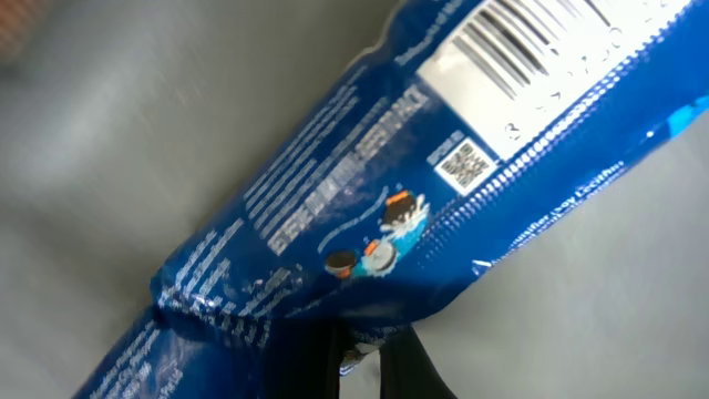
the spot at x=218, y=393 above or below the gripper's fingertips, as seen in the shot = below
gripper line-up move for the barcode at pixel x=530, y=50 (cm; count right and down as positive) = [3.0, -6.8]
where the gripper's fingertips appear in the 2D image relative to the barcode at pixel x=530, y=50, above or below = below
